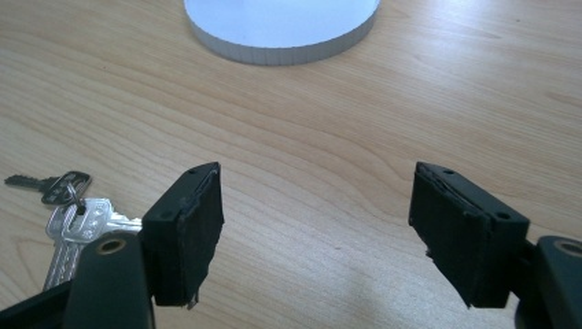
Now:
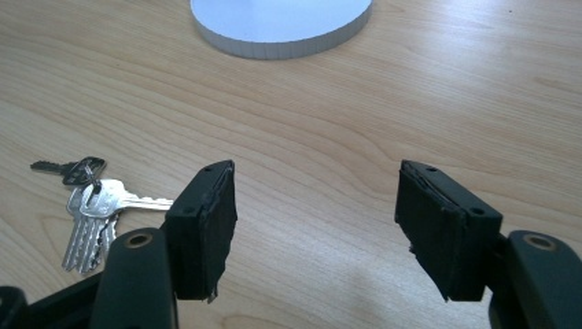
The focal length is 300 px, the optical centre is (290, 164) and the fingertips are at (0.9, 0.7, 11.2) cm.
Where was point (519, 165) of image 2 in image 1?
[536, 186]
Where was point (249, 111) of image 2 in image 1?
[249, 123]
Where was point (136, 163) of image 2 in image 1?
[125, 179]
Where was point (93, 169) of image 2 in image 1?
[77, 186]
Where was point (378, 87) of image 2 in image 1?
[385, 98]
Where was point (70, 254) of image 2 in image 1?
[50, 284]
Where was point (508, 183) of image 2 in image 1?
[525, 206]
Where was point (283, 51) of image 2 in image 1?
[284, 57]
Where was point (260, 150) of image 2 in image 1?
[261, 165]
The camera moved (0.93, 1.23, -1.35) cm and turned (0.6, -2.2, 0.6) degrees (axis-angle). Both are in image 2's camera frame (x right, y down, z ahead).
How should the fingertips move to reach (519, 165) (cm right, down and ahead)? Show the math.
Same point in image 1: (536, 186)
Lens distortion: small
With the camera's turn undone = (536, 186) rotated by (-0.6, 2.2, -0.6) degrees = (556, 187)
Shift in x = 556 − 519 = 37 px
Pixels from centre = 556 − 290 = 266 px
Depth = (focal length × move right − pixels from centre × move ahead) ÷ shift = (300 × 0.93 − 266 × (-1.35)) ÷ 37 = (279 − (-359.1)) ÷ 37 = 638.1 ÷ 37 = 17.2 cm
Right of the camera ≈ 13.3 cm
Down from the camera ≈ 0.1 cm
Offset = (right, down, depth) − fingertips = (13.3, 0.1, 17.2) − (0.9, 0.7, 11.2) = (12.4, -0.6, 6.0) cm
Is that point where the fingertips would close? no
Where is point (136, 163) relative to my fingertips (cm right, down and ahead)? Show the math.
Same point in image 1: (125, 179)
Lens distortion: small
With the camera's turn undone = (125, 179) rotated by (-0.6, 2.2, -0.6) degrees = (140, 183)
Shift in y = 183 − 163 = 20 px
Pixels from centre = 183 − 164 = 19 px
Depth = (focal length × move down − pixels from centre × move ahead) ÷ shift = (300 × 1.23 − 19 × (-1.35)) ÷ 20 = (369 − (-25.65)) ÷ 20 = 394.65 ÷ 20 = 19.7 cm
Right of the camera = (x − centre x) × depth ÷ focal length = (136 − 290) × 19.7 ÷ 300 = -10.1 cm
Down from the camera = (y − centre y) × depth ÷ focal length = (163 − 164) × 19.7 ÷ 300 = -0.1 cm
Offset = (right, down, depth) − fingertips = (-10.1, -0.1, 19.7) − (0.9, 0.7, 11.2) = (-11.0, -0.8, 8.5) cm
Is that point where the fingertips would close? no
